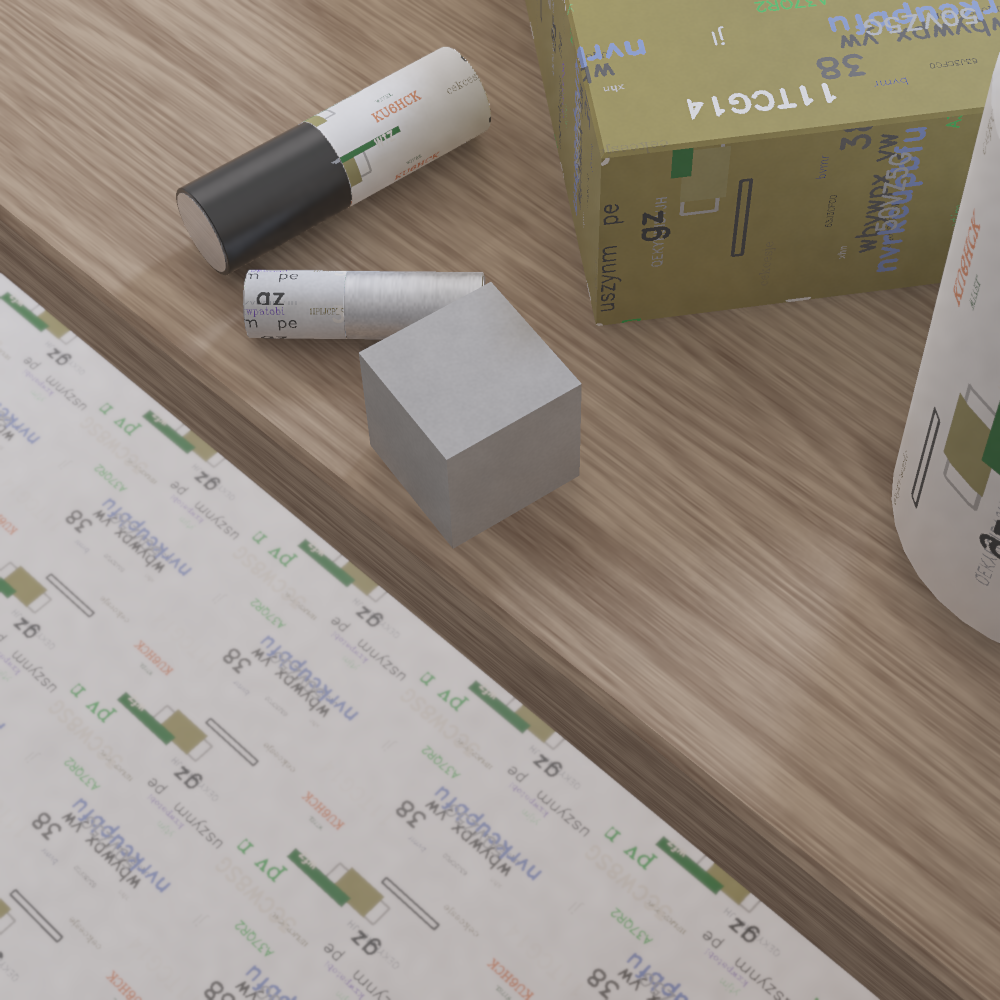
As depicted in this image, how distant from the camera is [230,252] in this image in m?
0.431

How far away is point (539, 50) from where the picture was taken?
1.549 ft

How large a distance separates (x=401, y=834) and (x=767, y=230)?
2.778ft

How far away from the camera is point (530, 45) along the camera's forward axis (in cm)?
48.2

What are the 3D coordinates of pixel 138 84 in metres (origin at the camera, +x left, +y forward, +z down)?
(0.085, 0.477, -0.097)

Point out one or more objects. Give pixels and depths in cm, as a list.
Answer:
- cube [472, 413]: 38.4 cm

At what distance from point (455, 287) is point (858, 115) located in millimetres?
89

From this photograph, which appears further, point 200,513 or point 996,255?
point 200,513

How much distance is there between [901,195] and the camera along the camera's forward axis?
412mm

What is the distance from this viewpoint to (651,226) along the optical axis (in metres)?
0.409

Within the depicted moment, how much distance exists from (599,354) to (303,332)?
0.062 m

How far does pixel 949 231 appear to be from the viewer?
0.424 m

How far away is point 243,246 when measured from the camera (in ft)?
1.418

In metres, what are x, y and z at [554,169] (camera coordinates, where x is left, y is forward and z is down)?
(-0.012, 0.460, -0.075)

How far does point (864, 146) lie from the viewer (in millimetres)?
399

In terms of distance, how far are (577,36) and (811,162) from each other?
0.053 meters

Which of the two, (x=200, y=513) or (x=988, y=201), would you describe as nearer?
(x=988, y=201)

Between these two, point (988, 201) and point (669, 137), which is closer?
point (988, 201)
